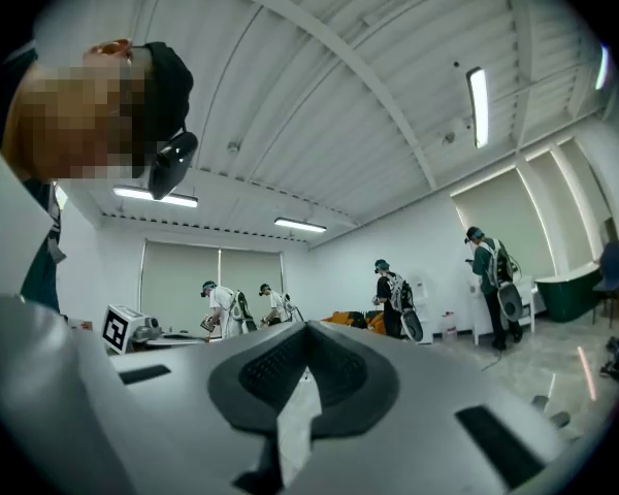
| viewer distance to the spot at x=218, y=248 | 11.1 ft. |
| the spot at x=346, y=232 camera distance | 13.0 ft. |
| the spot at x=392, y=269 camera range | 9.7 ft. |
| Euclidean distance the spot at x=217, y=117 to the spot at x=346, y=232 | 11.6 ft. |
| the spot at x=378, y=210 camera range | 10.3 ft. |
